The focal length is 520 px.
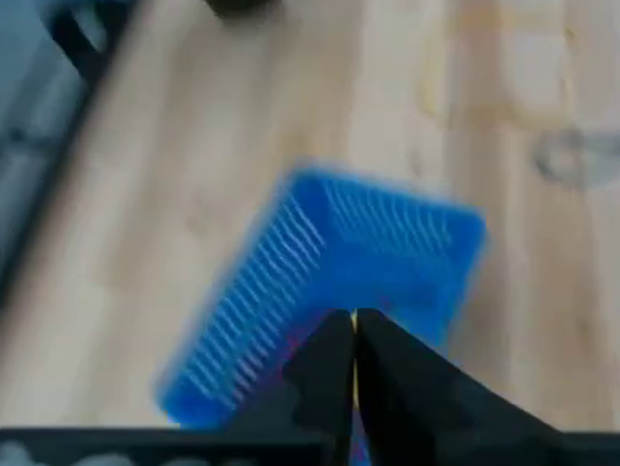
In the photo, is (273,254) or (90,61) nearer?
(273,254)

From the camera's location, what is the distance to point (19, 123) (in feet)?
6.647

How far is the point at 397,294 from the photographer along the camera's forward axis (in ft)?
0.994

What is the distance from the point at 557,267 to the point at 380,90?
0.615ft

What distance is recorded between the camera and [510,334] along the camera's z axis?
0.274 meters

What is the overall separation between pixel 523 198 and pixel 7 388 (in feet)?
1.202

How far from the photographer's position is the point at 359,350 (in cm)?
8.8

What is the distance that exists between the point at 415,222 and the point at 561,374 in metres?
0.106

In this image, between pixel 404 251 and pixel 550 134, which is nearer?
pixel 404 251

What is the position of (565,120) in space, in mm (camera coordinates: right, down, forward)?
(164, -72, 332)

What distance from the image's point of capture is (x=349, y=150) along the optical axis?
0.373 meters

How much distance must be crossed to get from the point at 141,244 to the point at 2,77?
2336 mm

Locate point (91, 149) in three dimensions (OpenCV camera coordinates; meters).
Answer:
(-0.195, -0.075, 0.462)

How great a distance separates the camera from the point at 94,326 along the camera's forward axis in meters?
0.360

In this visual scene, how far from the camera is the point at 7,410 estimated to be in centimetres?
34.5

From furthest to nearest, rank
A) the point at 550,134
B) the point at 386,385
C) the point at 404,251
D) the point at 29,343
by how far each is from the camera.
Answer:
1. the point at 29,343
2. the point at 550,134
3. the point at 404,251
4. the point at 386,385

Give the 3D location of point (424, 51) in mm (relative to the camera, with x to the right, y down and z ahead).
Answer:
(89, -140, 401)

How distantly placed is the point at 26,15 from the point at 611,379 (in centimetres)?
293.0

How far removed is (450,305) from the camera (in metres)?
0.237

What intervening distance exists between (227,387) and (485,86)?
0.266 meters

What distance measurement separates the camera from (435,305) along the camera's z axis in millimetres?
292

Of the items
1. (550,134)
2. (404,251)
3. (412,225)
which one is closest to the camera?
(412,225)

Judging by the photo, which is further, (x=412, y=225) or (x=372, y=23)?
(x=372, y=23)
